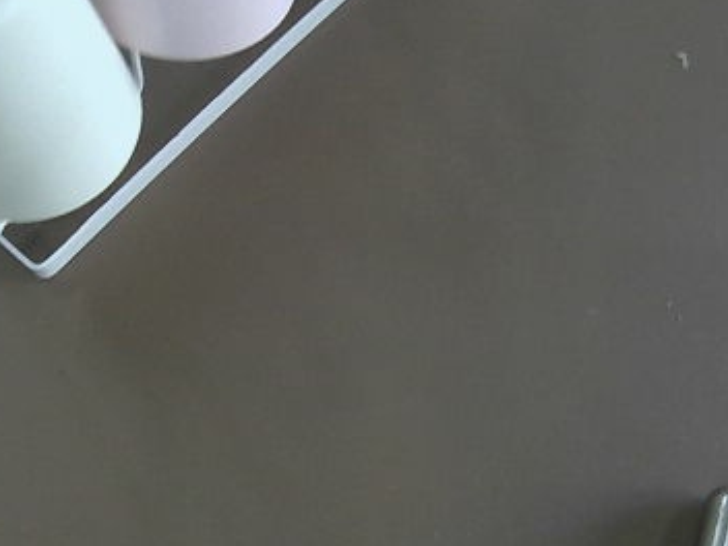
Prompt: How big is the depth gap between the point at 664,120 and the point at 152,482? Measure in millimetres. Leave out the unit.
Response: 63

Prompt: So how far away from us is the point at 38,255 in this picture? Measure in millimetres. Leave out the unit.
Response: 378

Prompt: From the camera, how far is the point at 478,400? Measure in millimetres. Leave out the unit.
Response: 379

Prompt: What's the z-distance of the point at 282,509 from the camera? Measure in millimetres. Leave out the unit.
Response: 360

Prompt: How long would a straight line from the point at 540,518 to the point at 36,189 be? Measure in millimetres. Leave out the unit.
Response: 221

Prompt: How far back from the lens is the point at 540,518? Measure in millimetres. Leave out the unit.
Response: 369

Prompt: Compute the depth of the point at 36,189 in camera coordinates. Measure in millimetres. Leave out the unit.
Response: 284

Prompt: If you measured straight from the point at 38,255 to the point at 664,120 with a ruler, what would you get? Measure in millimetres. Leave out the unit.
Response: 267

